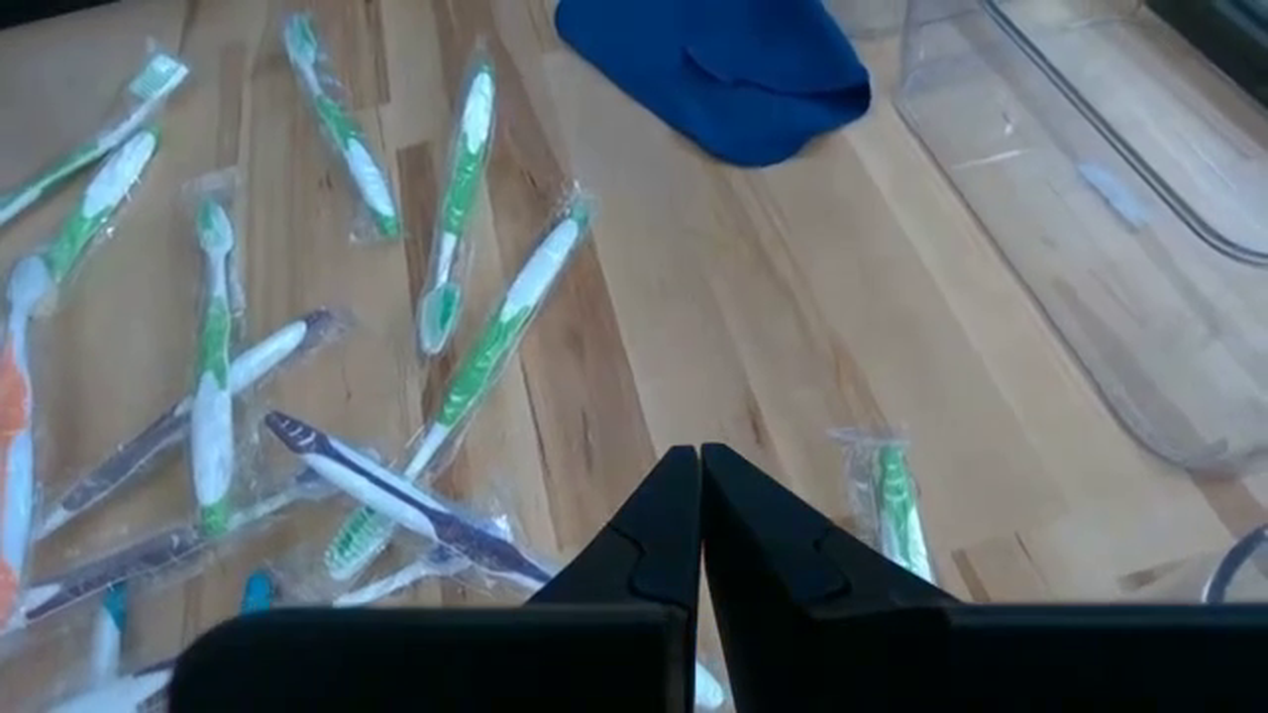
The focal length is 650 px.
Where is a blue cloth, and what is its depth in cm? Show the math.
Position in the image: (741, 68)
Edges: (615, 83), (868, 83)
Span in pixels = 868 - 615 = 253 px
Physical span: about 13.1 cm
Distance = focal length * physical span / span in pixels = 650 * 13.1 / 253 = 33.7 cm
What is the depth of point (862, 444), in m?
0.235
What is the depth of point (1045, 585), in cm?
20.7
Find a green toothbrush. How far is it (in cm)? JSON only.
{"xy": [468, 155], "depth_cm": 32.5}
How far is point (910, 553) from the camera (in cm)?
20.9
